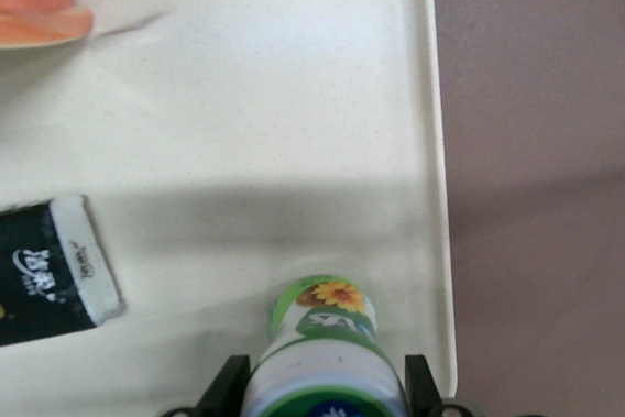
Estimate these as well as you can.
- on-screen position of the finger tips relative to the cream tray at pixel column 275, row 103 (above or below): below
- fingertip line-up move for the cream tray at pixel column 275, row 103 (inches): 1.0 left, then 4.0 up
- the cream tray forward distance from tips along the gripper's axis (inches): 1.4
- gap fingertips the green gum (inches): 1.4
